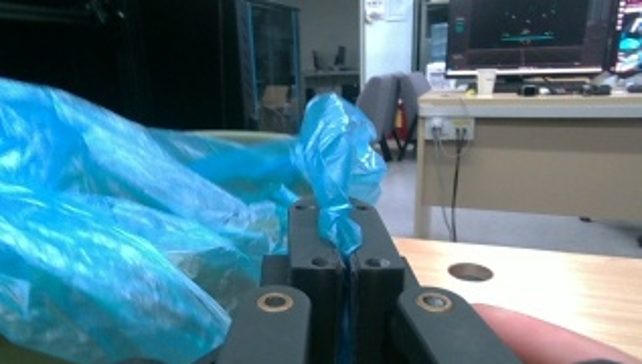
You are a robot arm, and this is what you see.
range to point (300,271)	3 inches
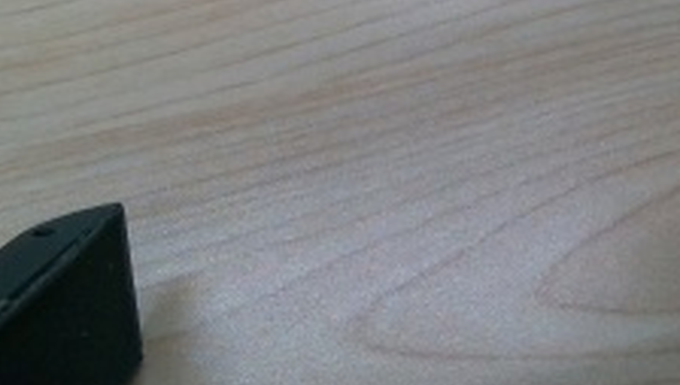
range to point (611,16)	5 inches
